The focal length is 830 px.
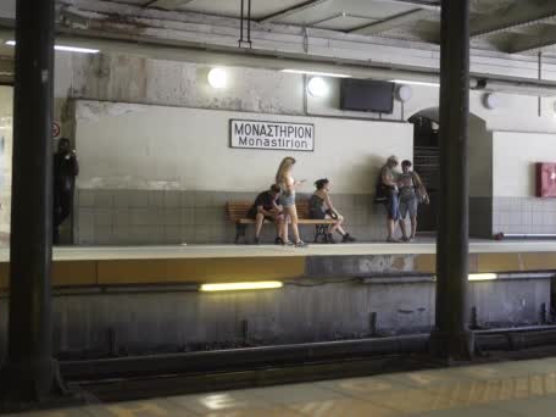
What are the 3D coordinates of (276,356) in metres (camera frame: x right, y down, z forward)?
(-0.02, 1.81, 10.09)

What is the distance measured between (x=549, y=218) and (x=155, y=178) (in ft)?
31.2

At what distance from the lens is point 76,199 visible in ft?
46.1

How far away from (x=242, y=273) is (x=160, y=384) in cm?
278

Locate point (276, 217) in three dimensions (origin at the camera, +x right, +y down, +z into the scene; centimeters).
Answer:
(-3, 16, 1486)

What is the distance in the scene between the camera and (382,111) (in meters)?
16.9

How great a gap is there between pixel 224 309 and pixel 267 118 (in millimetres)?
5700

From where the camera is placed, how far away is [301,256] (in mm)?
11332

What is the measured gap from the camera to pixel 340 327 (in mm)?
11946

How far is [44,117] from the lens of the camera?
20.7ft

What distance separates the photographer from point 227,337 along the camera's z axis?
10944 mm

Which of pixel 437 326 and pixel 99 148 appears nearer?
pixel 437 326

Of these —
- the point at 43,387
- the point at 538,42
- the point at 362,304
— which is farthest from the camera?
the point at 538,42

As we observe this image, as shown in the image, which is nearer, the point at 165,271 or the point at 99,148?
the point at 165,271

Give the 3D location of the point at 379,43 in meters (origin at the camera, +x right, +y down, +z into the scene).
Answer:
(2.08, -3.37, 16.84)

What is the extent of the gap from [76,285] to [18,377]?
3426mm

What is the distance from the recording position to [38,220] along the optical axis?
634cm

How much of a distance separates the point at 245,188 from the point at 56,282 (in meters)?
6.45

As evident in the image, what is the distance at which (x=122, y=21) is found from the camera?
47.2 ft

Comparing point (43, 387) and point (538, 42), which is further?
point (538, 42)

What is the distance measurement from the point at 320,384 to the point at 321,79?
10.1 metres

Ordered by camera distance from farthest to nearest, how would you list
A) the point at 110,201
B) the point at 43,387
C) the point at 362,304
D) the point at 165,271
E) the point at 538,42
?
the point at 538,42
the point at 110,201
the point at 362,304
the point at 165,271
the point at 43,387

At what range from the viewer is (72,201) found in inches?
549
